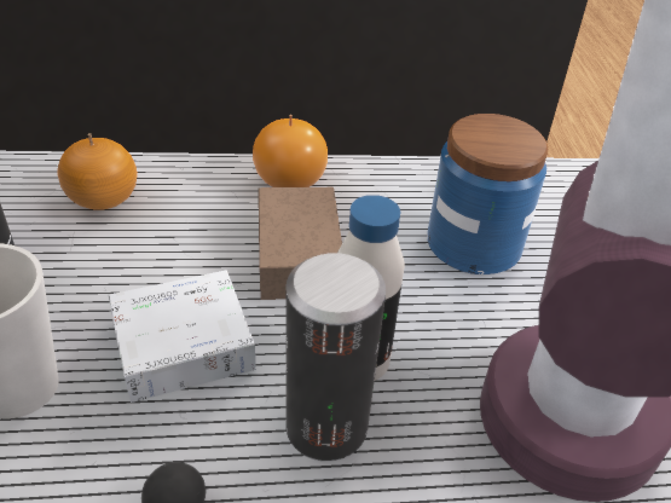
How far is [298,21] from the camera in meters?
0.97

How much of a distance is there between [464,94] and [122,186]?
24.87 inches

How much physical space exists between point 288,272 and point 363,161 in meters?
0.21

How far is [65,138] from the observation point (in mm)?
1074

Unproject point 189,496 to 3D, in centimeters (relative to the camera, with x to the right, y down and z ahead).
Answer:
(-7.9, 13.4, 38.7)

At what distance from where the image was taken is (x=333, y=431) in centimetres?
41.1

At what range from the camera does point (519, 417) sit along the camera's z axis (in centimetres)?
42.5

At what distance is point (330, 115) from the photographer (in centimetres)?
107.3

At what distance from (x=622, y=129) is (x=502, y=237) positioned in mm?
236

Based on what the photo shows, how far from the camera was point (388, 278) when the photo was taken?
1.388ft

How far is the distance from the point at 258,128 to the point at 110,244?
537 mm

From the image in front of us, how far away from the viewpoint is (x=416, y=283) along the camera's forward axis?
0.56 metres

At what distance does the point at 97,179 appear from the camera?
0.58 metres

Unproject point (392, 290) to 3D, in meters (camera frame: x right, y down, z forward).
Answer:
(0.036, 0.025, 0.431)

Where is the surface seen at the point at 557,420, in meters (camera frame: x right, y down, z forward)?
(0.138, 0.105, 0.421)

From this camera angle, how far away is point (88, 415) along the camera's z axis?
458 mm
